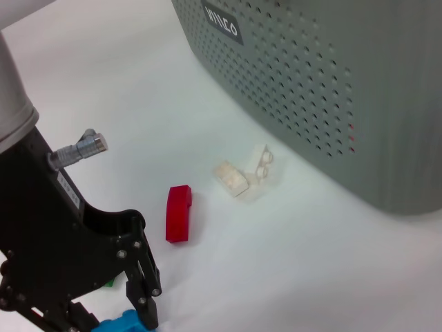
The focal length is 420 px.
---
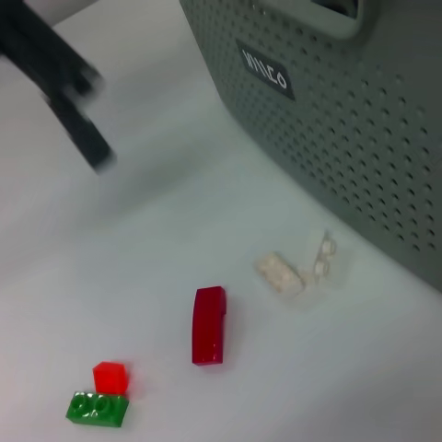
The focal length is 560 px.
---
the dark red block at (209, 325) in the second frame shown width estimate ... 0.7 inches.
